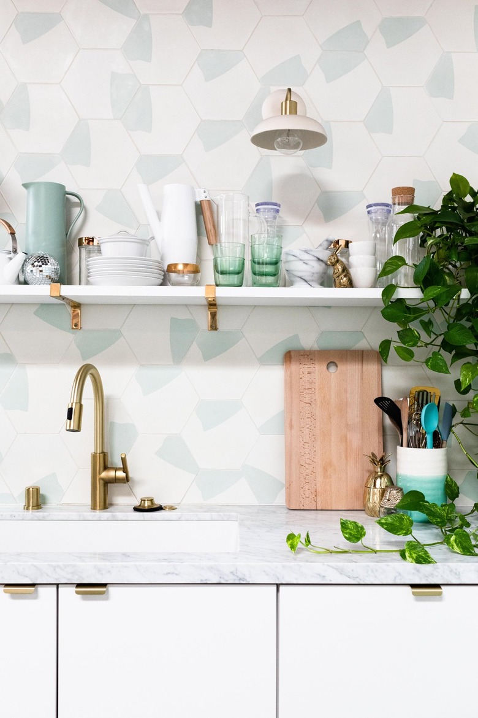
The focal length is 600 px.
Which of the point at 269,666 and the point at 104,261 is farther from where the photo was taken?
the point at 104,261

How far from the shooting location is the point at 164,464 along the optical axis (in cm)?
173

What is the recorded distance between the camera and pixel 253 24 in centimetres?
174

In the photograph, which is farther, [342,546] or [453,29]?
[453,29]

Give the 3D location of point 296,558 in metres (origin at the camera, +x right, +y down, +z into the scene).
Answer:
(0.12, 0.42, 1.24)

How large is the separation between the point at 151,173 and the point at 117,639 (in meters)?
1.22

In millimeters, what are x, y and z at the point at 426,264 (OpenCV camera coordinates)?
(452, -228, 1439)

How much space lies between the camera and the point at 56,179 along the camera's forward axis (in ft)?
5.69

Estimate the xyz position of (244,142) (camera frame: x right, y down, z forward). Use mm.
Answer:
(17, -632, 1744)

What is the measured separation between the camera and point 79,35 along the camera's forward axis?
5.68 feet

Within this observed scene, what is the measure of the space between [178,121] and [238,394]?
0.81 meters

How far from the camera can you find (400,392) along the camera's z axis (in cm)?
175

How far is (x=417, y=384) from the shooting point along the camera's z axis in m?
1.75

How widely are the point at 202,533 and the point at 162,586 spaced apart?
398 millimetres

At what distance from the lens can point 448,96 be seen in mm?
1764

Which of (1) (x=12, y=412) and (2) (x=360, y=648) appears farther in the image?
(1) (x=12, y=412)

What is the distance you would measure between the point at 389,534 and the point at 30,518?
94 centimetres

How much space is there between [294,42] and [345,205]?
1.63 feet

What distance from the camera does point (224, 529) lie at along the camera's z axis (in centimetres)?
161

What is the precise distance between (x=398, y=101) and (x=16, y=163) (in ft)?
3.70

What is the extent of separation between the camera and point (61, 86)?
68.3 inches
